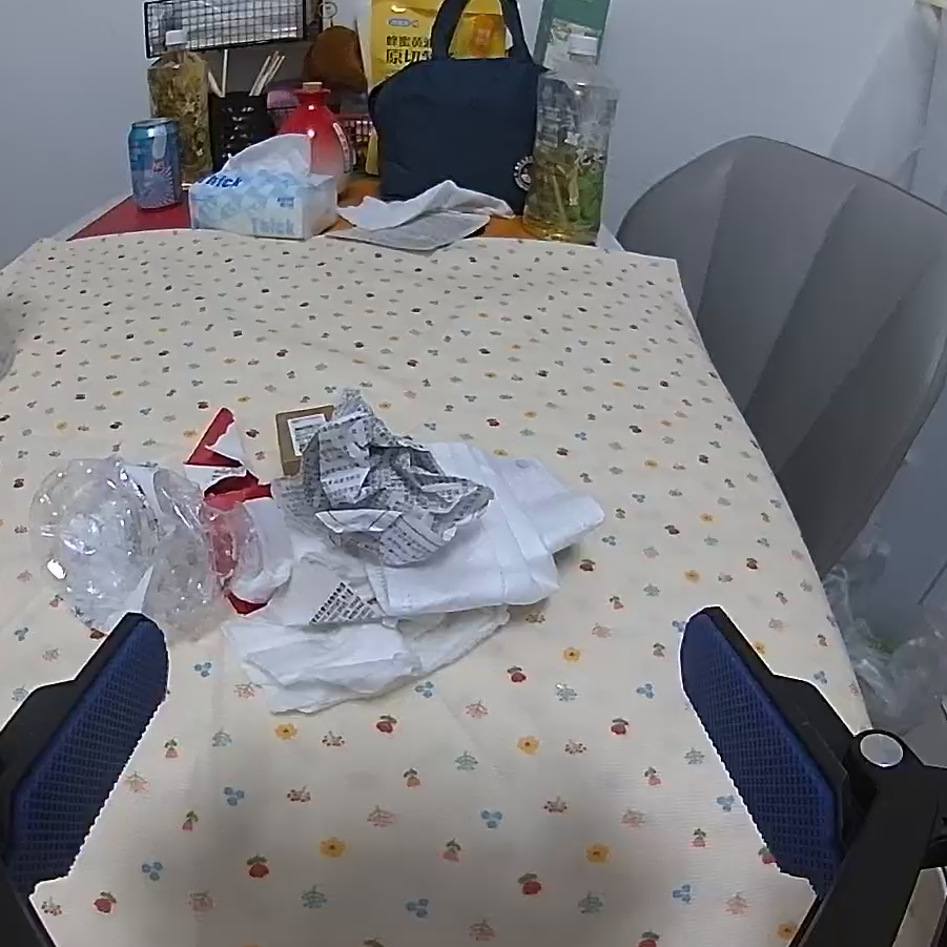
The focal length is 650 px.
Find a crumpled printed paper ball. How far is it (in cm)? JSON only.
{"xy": [385, 479], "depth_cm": 23.8}
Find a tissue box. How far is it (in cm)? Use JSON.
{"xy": [264, 201], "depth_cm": 60.3}
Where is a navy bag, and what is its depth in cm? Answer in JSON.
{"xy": [458, 117], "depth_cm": 68.2}
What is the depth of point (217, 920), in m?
0.155
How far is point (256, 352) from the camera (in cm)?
43.8
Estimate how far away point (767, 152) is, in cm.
69.8
